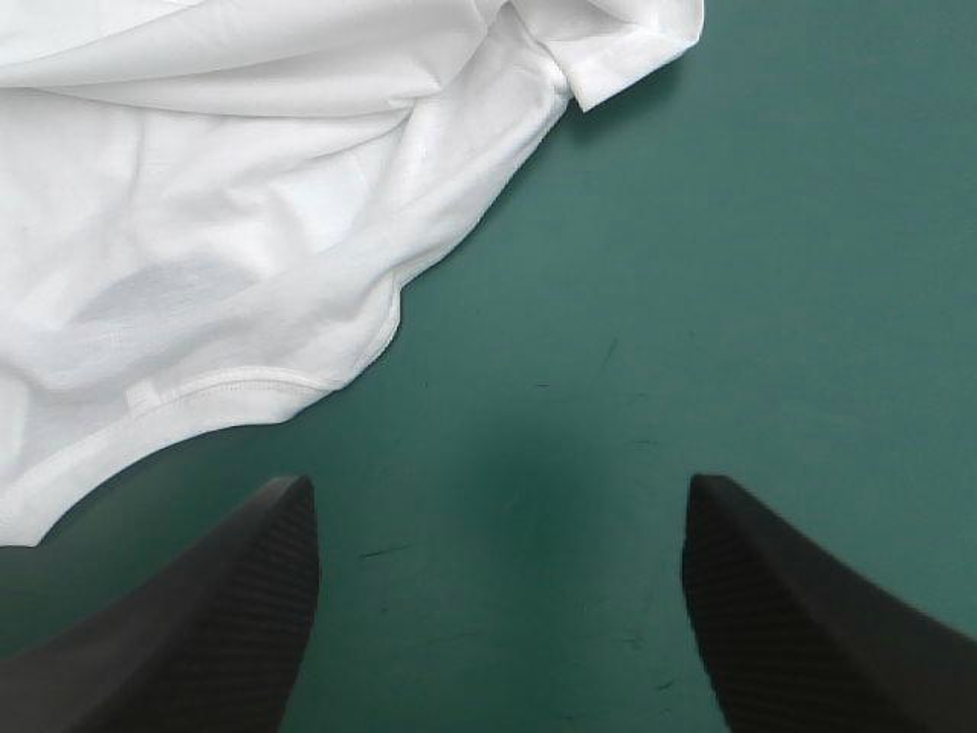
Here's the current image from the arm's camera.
After going 10 cm forward, am I still short of the T-shirt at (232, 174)? Write 1 for yes and 0 for no. -> 1
Tell me whether the hand should shift up or down, as the wrist camera sees it, to point at the T-shirt. -> Direction: up.
Lateral shift needed to align the end effector with the T-shirt? -> 13 cm left.
